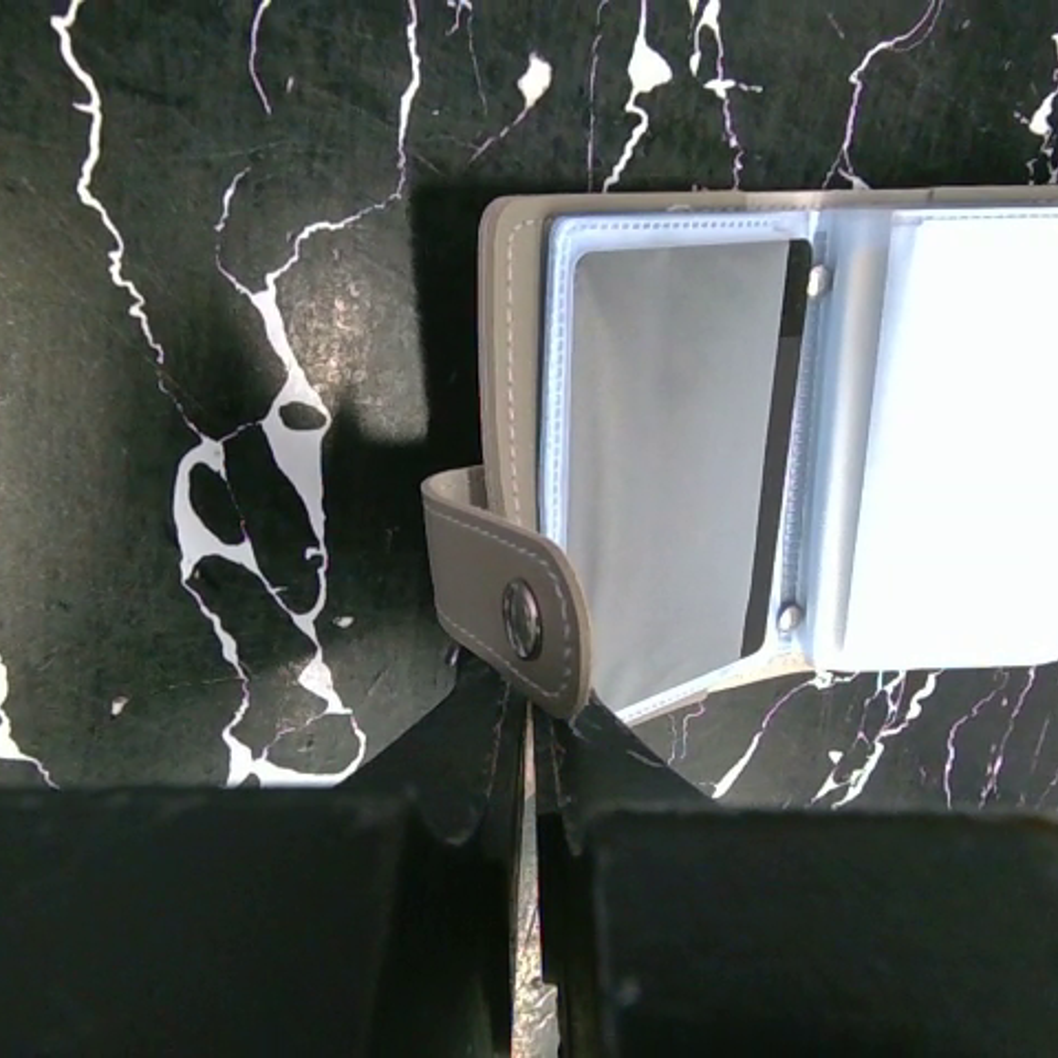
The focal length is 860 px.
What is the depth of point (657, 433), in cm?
14.8
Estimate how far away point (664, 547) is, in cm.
15.9
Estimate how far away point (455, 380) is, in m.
0.148
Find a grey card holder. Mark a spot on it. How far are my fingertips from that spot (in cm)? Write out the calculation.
Where the fingertips would meet: at (527, 648), depth: about 14.9 cm
Grey card holder: at (803, 430), depth: about 17.2 cm
Ahead = object depth - fingertip depth = 17.2 - 14.9 = 2.3 cm
Right of the fingertips: about 5.5 cm
Down from the fingertips: about -4.1 cm
Straight-line distance = sqrt(ahead^2 + right^2 + down^2) = sqrt(2.3^2 + 5.5^2 + (-4.1)^2) = 7.2 cm
